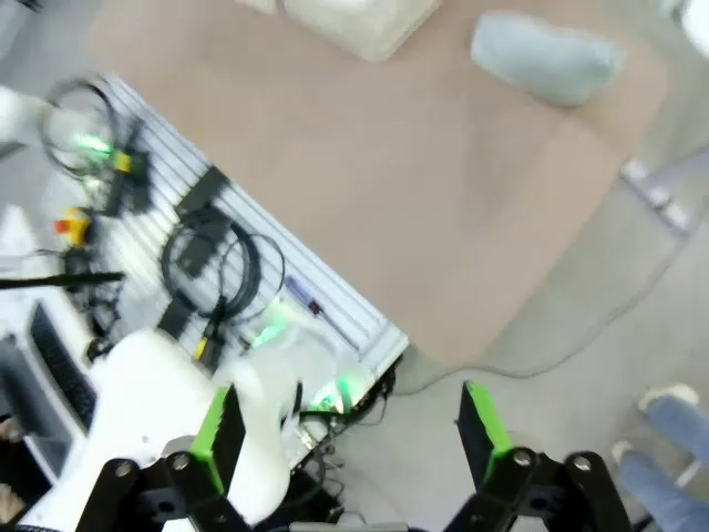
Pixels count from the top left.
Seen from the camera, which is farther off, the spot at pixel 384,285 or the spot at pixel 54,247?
spot at pixel 54,247

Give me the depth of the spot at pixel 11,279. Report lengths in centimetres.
48.3

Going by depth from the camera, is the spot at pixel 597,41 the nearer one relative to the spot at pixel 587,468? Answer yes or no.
No.

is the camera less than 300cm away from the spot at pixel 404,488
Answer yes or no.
Yes.

